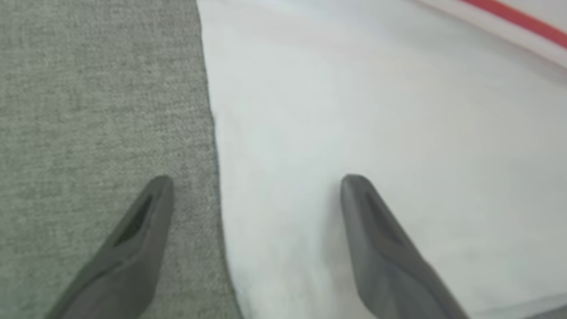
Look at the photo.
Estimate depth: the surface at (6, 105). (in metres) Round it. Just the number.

0.10

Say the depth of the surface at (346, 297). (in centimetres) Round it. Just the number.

10

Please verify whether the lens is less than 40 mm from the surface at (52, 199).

no

